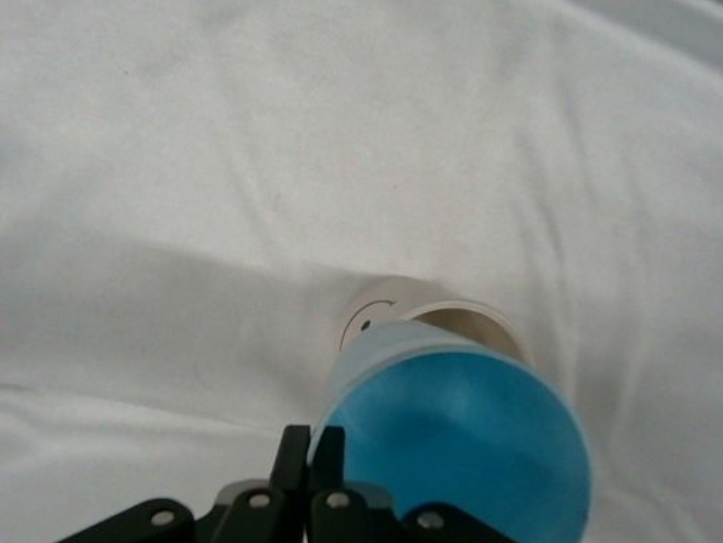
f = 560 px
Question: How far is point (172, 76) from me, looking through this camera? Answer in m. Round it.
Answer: It's 0.30 metres away.

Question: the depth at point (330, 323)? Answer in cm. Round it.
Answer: The depth is 34 centimetres.

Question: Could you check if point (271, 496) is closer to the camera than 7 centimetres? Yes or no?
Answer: No.

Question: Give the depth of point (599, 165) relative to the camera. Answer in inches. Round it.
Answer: 14 inches from the camera.

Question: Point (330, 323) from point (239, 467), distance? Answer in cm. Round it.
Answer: approx 11 centimetres

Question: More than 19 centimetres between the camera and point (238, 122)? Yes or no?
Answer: Yes.

